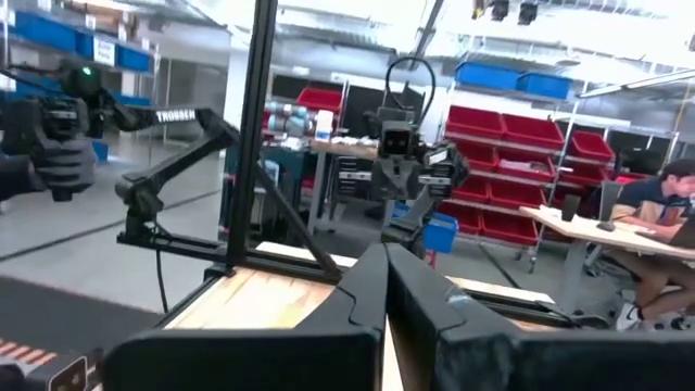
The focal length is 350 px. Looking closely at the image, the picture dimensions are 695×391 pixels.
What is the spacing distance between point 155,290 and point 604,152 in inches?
183.38

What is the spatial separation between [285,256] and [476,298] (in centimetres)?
44.7

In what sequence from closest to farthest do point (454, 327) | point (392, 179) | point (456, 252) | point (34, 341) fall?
point (454, 327) → point (392, 179) → point (34, 341) → point (456, 252)

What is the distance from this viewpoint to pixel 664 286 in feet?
7.376

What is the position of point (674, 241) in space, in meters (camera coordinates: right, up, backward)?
(1.844, -0.255, -1.974)

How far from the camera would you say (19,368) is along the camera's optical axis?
347 mm

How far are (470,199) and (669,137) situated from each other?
2900mm

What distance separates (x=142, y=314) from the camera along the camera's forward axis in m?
1.765

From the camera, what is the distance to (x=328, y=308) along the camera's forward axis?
2.59 inches

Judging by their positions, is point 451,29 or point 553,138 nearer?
point 553,138

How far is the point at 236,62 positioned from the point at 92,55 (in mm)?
1334

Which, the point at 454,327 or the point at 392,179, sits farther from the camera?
the point at 392,179

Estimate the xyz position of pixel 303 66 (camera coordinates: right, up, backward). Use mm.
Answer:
(-568, 1598, -4315)

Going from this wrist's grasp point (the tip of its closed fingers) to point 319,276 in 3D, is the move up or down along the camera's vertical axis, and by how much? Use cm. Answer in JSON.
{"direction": "down", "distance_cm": 15.4}

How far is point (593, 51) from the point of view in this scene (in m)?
3.930

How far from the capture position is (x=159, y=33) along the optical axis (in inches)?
149.13

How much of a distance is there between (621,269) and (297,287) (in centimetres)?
260.6

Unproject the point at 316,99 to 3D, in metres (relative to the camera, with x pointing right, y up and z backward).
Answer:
(-0.404, 1.188, -4.292)

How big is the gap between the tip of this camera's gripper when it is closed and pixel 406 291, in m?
0.033

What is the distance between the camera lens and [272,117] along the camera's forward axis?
253.2 centimetres

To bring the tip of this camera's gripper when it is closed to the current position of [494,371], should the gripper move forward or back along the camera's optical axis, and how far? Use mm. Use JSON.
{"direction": "back", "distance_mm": 68}

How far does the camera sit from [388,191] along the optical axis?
0.507 m

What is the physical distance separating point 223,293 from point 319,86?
4021mm

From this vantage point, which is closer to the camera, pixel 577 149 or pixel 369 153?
pixel 369 153

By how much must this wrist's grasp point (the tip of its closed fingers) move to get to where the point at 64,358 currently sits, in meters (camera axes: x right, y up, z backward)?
(-0.304, -0.148, -0.249)

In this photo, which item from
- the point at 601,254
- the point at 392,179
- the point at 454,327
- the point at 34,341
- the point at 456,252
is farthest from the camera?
the point at 456,252

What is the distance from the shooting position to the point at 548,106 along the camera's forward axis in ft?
11.748
